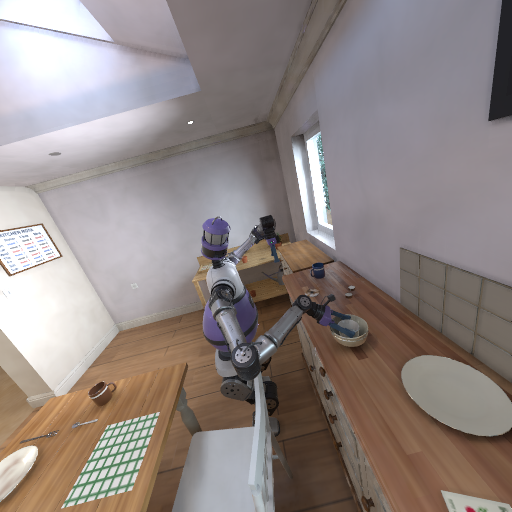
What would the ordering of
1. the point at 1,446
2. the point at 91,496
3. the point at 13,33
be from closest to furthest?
the point at 91,496, the point at 13,33, the point at 1,446

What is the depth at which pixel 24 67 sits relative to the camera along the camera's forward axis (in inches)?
49.09

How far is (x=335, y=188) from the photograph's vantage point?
4.367 ft

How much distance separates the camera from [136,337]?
2943 millimetres

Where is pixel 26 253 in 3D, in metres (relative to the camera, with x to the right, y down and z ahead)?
(-2.578, -0.028, 2.231)

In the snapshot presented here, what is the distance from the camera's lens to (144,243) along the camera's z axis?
2839 mm

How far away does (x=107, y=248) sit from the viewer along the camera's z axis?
282.1 centimetres

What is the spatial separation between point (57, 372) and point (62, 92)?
272.8 cm

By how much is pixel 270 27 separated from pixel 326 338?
1502mm

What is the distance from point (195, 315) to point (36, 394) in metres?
1.80

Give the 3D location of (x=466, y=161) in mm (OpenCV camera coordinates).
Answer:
(578, -259, 545)

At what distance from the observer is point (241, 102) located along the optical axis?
1707 mm

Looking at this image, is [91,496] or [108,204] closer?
[91,496]

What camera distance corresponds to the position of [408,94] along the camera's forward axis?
65.8 cm

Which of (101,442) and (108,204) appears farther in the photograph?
(108,204)

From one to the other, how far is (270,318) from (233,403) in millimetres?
1071

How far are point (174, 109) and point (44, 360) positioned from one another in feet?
9.37

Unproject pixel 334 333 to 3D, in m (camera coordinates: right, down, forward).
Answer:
(0.321, 0.317, 0.813)

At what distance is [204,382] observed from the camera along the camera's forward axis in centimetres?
192.3

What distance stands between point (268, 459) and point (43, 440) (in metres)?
1.08

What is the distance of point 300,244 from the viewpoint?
219.7 cm

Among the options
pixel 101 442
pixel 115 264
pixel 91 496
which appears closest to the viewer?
pixel 91 496

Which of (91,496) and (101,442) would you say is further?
(101,442)
